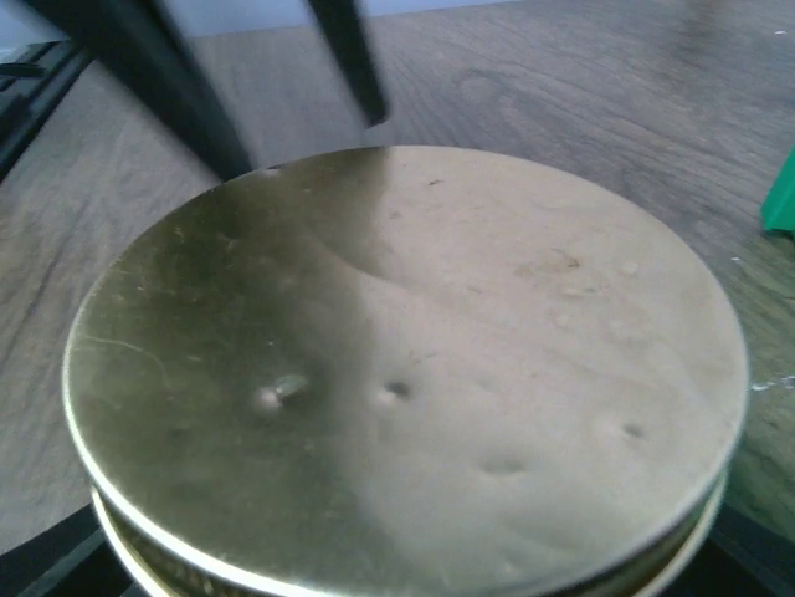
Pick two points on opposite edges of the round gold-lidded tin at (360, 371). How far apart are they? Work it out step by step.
Actual size ≈ 7.8 cm
Opposite edges: (63, 371), (747, 371)
Apparent size = 747 - 63 = 684 px
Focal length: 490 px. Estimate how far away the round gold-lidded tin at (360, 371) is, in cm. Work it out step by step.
Distance from the camera = focal length × actual size / apparent size = 490 × 7.8 / 684 = 5.6 cm
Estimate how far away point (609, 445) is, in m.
0.05
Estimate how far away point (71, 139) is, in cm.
28.2
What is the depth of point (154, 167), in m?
0.25
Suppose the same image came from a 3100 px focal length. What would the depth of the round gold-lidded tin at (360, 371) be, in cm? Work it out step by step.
Distance from the camera = focal length × actual size / apparent size = 3100 × 7.8 / 684 = 35.4 cm
